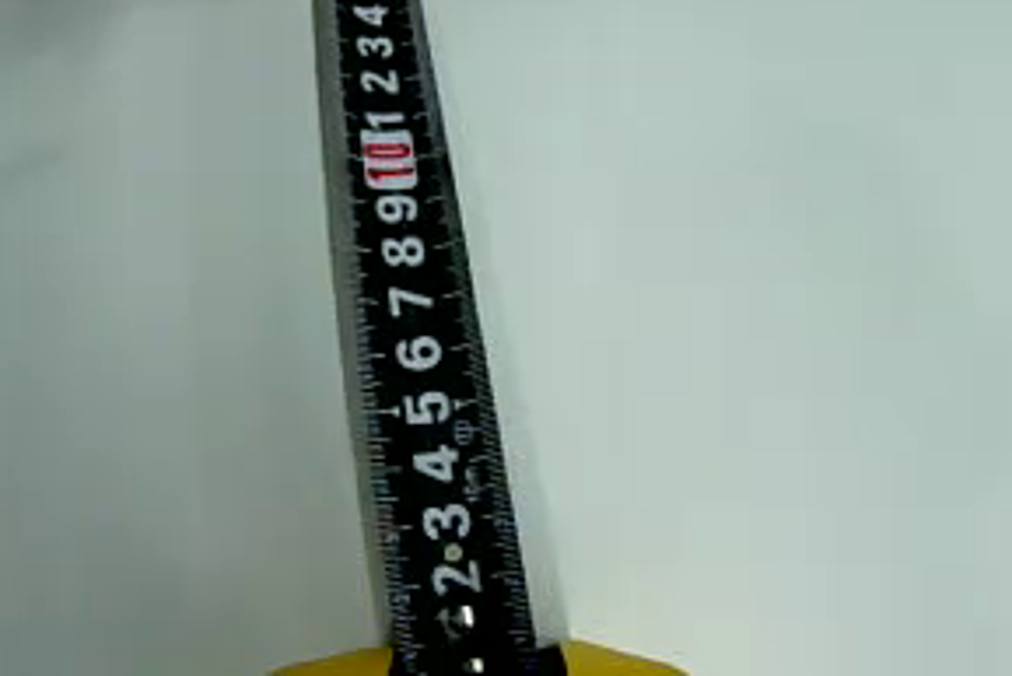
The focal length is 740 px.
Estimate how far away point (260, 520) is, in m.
0.133
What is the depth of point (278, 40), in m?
0.169
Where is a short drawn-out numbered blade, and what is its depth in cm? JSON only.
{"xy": [435, 471], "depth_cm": 11.7}
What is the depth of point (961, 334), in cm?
14.2
